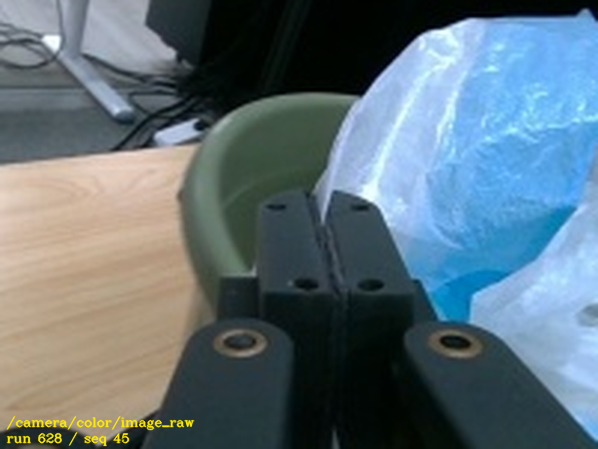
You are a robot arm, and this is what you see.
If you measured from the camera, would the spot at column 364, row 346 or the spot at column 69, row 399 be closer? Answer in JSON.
{"value": "spot at column 364, row 346"}
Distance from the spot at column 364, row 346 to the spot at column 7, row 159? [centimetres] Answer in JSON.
{"value_cm": 166.0}
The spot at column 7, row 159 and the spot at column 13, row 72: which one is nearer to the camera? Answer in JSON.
{"value": "spot at column 7, row 159"}
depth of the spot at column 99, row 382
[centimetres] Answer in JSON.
{"value_cm": 35.4}
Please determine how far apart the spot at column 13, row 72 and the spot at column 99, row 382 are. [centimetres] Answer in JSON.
{"value_cm": 181.7}
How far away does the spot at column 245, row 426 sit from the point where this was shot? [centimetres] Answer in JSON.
{"value_cm": 6.2}
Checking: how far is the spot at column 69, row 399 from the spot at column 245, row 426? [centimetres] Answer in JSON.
{"value_cm": 30.8}
